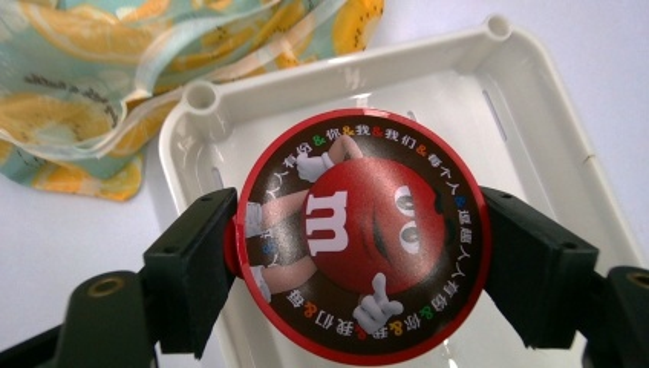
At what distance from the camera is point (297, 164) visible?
0.09m

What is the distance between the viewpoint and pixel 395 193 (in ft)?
0.28

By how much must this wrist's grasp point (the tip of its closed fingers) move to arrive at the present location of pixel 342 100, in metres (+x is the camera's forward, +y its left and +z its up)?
(0.087, -0.002, 0.056)

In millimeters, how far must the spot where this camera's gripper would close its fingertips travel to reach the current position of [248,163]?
89

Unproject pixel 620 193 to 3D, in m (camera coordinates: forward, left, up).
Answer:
(0.223, -0.200, -0.007)

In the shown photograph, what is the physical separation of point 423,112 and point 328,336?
0.16m

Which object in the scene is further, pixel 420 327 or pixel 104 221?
pixel 104 221

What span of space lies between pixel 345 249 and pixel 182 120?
10.6cm

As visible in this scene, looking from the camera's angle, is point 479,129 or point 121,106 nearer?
point 121,106

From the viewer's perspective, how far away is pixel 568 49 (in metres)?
0.24

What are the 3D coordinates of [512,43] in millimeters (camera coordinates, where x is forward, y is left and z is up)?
(191, -109, 81)

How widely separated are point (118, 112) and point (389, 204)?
0.13 m

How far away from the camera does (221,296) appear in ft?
0.27

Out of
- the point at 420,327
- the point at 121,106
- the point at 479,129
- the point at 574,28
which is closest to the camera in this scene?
the point at 420,327

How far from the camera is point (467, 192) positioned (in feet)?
0.28

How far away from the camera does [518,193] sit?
0.680ft

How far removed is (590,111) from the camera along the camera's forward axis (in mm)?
232

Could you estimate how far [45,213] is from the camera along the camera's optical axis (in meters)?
0.16

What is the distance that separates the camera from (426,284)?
0.265 ft

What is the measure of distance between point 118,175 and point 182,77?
63mm

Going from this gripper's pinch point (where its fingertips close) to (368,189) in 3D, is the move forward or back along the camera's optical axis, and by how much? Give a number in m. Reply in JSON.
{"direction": "back", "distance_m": 0.028}

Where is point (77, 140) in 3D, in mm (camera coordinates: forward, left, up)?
(153, 114, 20)

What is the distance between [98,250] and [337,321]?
144 millimetres

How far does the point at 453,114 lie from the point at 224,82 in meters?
0.14

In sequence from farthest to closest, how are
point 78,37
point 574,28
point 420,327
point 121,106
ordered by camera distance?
point 574,28, point 121,106, point 78,37, point 420,327

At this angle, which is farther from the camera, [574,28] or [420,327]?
[574,28]

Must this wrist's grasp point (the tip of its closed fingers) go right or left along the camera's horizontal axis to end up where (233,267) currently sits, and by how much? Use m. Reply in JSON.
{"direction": "left", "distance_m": 0.032}
